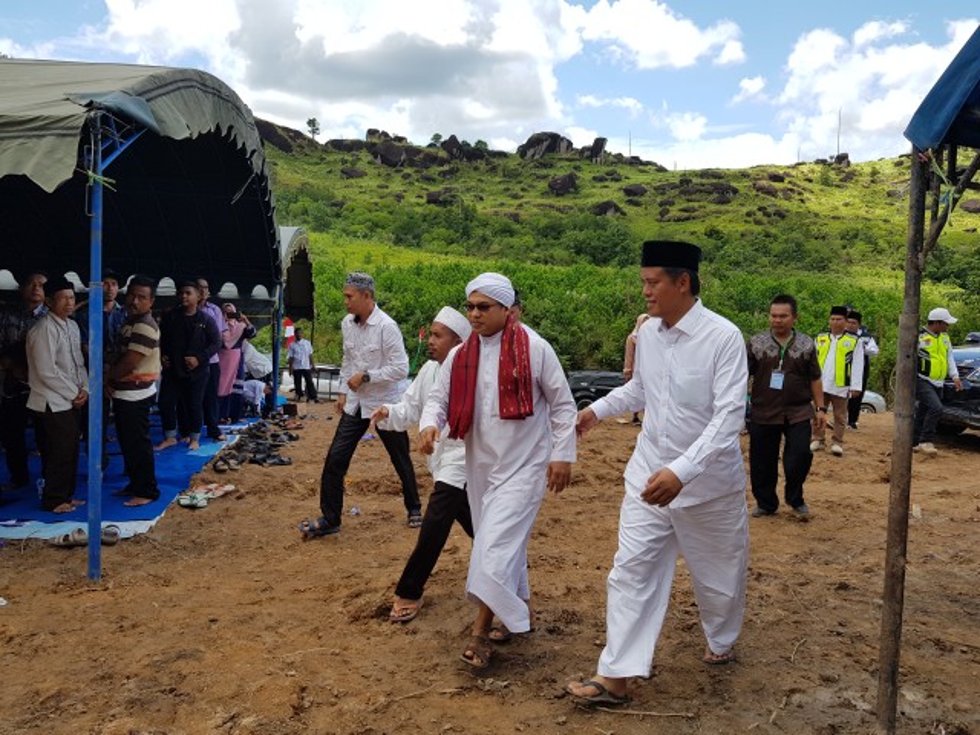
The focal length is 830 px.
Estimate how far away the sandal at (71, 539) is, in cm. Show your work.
Opposite edges: (49, 541), (88, 536)
True size ≈ 24.9 cm
Apparent size = √((88 - 49)² + (541 - 536)²) = 39 px
Depth = focal length × true size / apparent size = 830 × 24.9 / 39 = 529.9 cm
